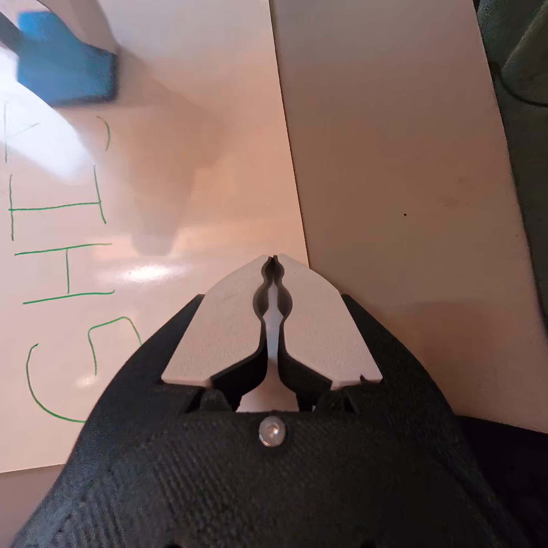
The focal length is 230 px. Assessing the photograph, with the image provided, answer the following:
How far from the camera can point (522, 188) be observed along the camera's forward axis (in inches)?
5.91

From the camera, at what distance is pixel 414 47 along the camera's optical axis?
164mm

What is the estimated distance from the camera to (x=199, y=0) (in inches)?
6.64

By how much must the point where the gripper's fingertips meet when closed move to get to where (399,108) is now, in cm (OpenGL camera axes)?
(8.7, 10.6, -1.5)

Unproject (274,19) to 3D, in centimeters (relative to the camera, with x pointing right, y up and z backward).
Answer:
(0.1, 18.5, -16.7)

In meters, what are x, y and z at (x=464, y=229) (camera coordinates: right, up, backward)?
(0.124, 0.029, -0.150)

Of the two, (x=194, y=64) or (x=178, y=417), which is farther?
(x=194, y=64)

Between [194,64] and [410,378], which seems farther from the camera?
[194,64]

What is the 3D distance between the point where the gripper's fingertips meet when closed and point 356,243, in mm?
56

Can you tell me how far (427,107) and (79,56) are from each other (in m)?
0.227

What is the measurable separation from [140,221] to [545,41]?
268mm

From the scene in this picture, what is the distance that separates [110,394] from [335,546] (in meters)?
0.059

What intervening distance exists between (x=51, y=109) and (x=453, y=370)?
31.8cm

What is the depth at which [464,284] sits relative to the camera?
0.147 metres

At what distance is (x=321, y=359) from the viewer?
0.070 meters

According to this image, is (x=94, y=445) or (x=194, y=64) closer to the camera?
(x=94, y=445)

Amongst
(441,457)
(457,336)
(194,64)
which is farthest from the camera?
(194,64)

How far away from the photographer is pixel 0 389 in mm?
142

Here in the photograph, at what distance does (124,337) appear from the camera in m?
0.144

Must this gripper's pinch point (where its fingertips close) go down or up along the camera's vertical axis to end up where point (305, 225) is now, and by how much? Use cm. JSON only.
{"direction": "up", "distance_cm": 2.3}

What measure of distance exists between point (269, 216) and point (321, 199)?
36 millimetres

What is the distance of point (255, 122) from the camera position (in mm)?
159

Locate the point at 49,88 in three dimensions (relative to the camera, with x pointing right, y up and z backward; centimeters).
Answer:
(-14.3, 11.8, -14.7)

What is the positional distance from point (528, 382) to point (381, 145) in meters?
0.175

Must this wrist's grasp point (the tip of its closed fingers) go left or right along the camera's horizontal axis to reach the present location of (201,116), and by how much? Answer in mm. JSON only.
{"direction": "left", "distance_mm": 50}

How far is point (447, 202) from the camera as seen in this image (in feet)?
0.499

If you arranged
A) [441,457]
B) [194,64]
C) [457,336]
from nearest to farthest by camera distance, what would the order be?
[441,457]
[457,336]
[194,64]
